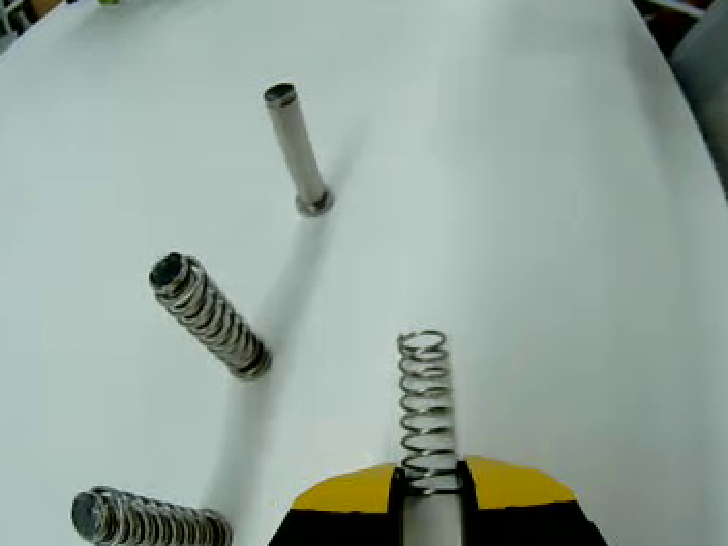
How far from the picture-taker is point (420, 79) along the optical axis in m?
0.23

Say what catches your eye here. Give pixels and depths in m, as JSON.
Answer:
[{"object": "spring", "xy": [425, 406], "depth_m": 0.134}]

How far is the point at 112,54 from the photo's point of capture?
368 mm

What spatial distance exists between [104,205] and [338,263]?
0.505 feet

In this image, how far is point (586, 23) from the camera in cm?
25.7

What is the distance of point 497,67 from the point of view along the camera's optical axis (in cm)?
23.1

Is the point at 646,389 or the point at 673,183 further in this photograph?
the point at 673,183

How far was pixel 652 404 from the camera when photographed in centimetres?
11.8

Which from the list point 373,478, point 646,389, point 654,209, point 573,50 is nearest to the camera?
point 373,478

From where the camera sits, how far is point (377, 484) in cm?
9.4

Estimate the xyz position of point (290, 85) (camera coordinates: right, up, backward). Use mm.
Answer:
(-27, 65, -144)

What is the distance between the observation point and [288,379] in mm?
148

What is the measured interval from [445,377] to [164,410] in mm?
104

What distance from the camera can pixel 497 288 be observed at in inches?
6.03

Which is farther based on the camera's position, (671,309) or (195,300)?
(671,309)

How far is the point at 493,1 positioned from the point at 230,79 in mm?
210

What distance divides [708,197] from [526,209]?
9.5 centimetres

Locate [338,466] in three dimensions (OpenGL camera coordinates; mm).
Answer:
(-9, -60, -128)
